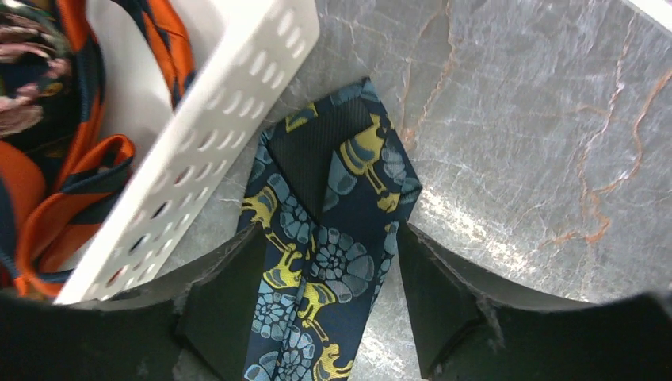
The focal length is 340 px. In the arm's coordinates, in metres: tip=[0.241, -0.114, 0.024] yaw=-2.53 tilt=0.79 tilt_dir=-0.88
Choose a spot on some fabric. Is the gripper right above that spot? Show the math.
Fabric: pixel (332, 192)
Going straight down, the gripper lands at: (332, 226)
Error right in the image ~ 0.000 m
Error up in the image ~ 0.016 m
Image right, in the arm's axes = (cos(yaw), sin(yaw)) = (cos(-2.53), sin(-2.53)) = (-0.819, -0.574)
Image up, in the arm's axes = (-sin(yaw), cos(yaw)) = (0.574, -0.819)
Move = error right * image right + error up * image up = 0.000 * (-0.819, -0.574) + 0.016 * (0.574, -0.819) = (0.009, -0.013) m
Target = tip + move = (0.241, -0.114) + (0.009, -0.013) = (0.250, -0.127) m
Length of the move = sqrt(0.009**2 + (-0.013)**2) = 0.016 m
Lined up (within 0.02 m)? 0.016 < 0.02, so yes
